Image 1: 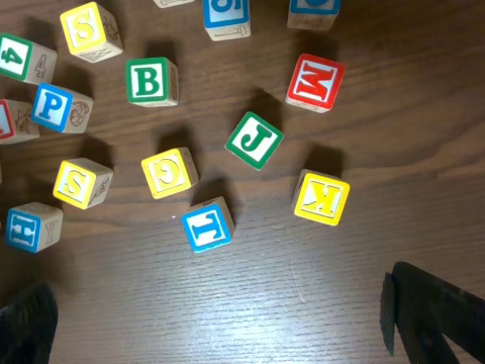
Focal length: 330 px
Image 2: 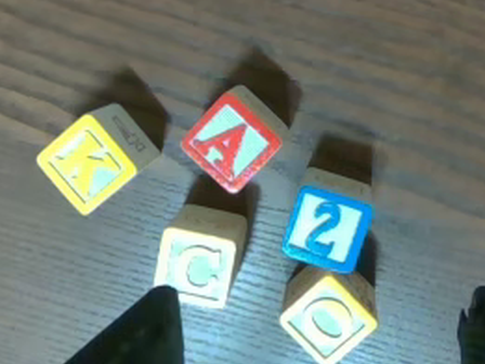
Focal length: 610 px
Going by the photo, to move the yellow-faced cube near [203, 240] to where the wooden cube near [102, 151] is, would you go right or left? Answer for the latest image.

Left.

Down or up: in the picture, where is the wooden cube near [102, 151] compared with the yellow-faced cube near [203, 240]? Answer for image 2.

Up.

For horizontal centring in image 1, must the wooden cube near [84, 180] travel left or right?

Right.

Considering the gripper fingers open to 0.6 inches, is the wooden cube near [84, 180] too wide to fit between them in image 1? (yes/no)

Yes.

